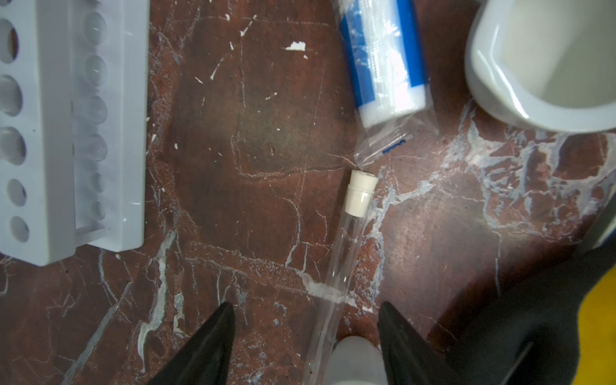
### With depth measured from the camera, does `depth(the blue-labelled vial at pixel [379, 60]) > depth(the white-capped test tube at pixel [340, 266])` hold?
no

### When painting this scene from back to front, would the blue-labelled vial at pixel [379, 60] be painted after the white-capped test tube at pixel [340, 266]?
yes

